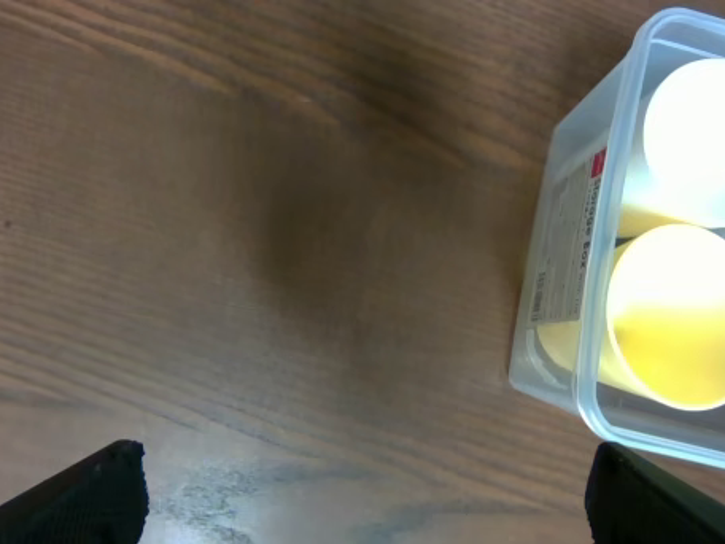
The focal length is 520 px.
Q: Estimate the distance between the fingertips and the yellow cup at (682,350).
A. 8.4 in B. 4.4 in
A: A
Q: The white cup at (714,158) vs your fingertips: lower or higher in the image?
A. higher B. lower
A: A
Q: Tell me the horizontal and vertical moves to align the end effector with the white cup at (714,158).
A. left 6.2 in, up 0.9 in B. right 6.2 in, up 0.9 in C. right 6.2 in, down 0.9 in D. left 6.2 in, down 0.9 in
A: B
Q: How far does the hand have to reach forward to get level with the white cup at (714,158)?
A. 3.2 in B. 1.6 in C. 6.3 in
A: C
